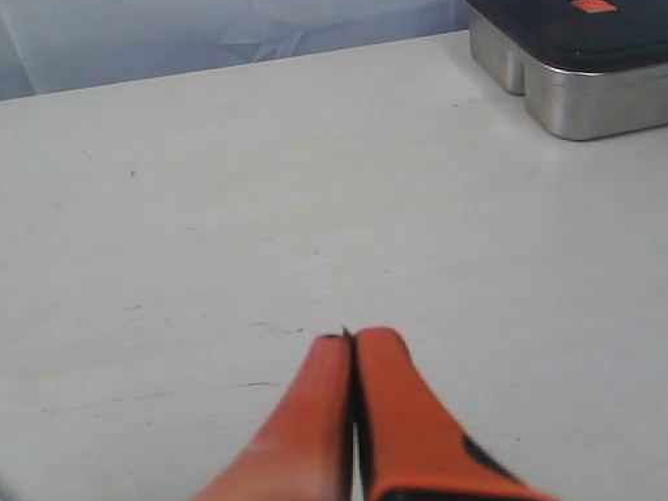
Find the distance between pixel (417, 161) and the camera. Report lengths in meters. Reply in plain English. Depth: 0.507 m.
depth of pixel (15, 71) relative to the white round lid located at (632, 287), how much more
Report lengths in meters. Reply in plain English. I don't see the white round lid anywhere in the frame.
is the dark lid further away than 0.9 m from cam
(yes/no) no
